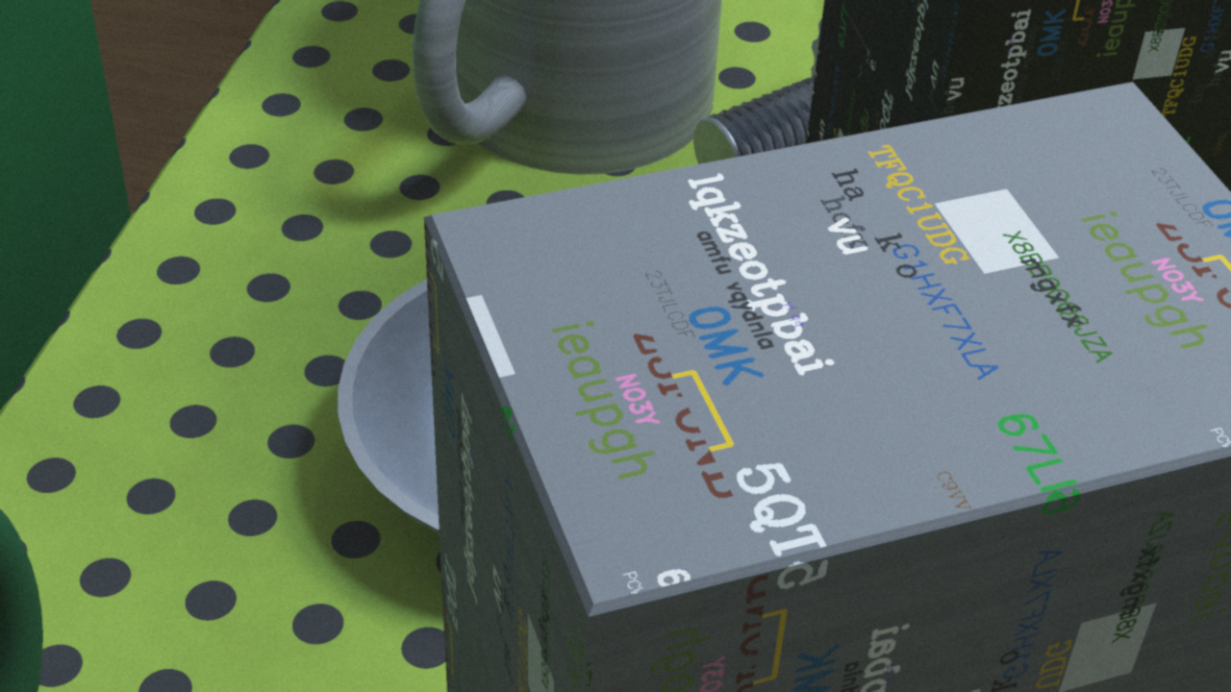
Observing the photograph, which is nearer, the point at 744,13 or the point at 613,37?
the point at 613,37

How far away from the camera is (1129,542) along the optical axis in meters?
0.212

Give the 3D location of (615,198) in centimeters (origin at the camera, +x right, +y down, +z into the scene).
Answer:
(0.0, -1.8, 23.4)

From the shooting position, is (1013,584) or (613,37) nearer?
(1013,584)

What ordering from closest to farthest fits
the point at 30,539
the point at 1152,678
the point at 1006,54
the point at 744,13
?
the point at 1152,678 < the point at 1006,54 < the point at 30,539 < the point at 744,13

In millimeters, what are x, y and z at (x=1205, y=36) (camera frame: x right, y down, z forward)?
(103, -54, 332)

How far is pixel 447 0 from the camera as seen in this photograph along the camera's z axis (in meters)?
0.427

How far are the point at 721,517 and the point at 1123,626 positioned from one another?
0.058m

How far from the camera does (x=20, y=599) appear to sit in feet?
1.024

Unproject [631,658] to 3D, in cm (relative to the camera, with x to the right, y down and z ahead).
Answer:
(0.2, 3.2, 19.5)

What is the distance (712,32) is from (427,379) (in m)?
0.128

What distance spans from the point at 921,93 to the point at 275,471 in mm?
165

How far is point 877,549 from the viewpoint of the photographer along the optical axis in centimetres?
19.7

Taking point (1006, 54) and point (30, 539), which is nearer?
point (1006, 54)

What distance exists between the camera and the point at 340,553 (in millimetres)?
398

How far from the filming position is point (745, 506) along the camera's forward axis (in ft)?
0.650

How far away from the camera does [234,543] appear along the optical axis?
398mm

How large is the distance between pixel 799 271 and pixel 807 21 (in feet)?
1.089

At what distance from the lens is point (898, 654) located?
212 mm

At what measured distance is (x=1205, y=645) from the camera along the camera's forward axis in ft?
0.768

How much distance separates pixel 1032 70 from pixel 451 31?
0.497 ft

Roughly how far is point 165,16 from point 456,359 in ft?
5.843

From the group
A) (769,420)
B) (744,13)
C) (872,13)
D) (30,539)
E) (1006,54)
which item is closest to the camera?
(769,420)
